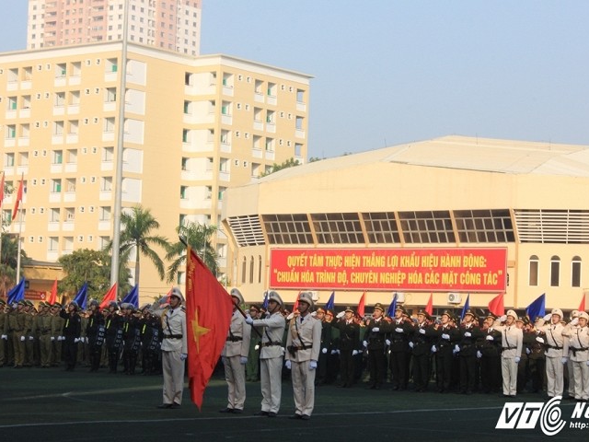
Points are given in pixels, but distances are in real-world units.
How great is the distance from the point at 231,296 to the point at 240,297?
53cm

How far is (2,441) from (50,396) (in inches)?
301

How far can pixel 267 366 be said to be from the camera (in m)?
18.7

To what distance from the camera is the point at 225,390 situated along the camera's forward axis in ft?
79.9

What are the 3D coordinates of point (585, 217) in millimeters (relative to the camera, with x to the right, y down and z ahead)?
(14617, -162, 64208)

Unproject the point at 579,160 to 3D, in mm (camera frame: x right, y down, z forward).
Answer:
(15365, -3252, 69019)

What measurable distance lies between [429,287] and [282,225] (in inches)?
402

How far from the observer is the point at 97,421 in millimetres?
16414

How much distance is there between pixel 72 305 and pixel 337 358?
744 cm

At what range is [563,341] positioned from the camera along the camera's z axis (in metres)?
25.3

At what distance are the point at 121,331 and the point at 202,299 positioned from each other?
13142mm

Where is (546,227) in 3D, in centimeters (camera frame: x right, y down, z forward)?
(1278, 35, 6496)

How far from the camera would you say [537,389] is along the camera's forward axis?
28250 mm

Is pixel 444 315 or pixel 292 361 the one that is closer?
pixel 292 361

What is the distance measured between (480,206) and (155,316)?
1477 inches

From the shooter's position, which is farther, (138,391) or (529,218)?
(529,218)

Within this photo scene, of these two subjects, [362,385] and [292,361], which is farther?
[362,385]

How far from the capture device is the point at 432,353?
27.6m

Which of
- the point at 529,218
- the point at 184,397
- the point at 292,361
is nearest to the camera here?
the point at 292,361

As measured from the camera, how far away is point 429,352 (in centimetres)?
2763

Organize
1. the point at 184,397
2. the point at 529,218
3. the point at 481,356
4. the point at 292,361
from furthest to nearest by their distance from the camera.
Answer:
1. the point at 529,218
2. the point at 481,356
3. the point at 184,397
4. the point at 292,361

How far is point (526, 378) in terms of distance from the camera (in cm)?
2872

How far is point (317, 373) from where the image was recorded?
2925cm
